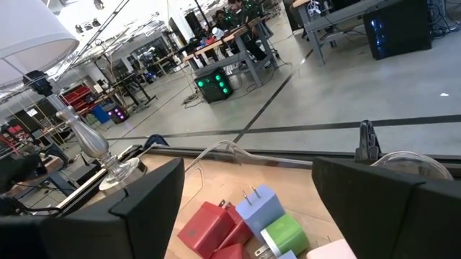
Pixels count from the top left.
Prompt: left or right for the lilac-blue block at pixel [260, 213]
Response: right

Prompt: which way in the cam pic up or down so the jaws face the lilac-blue block at pixel [260, 213]
Response: down

Prompt: For the gripper to line up with the red block at pixel [210, 224], what vertical move in the tool frame is needed, in millimeters?
Response: 145 millimeters down

Prompt: Advance the TCP 230 millimeters along its approach direction: would it remain short of the red block at pixel [210, 224]? Return a boolean.
Response: false

Prompt: From the jaws, how far left or right is the red block at pixel [210, 224], in millimeters?
Response: 33 millimeters to the left

